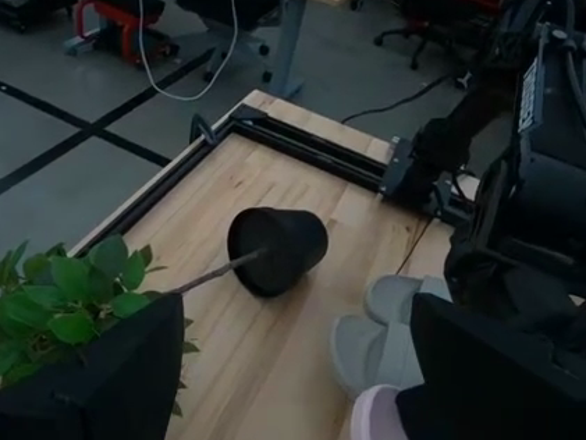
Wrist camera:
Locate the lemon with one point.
I don't see a lemon.
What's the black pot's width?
13.7 cm
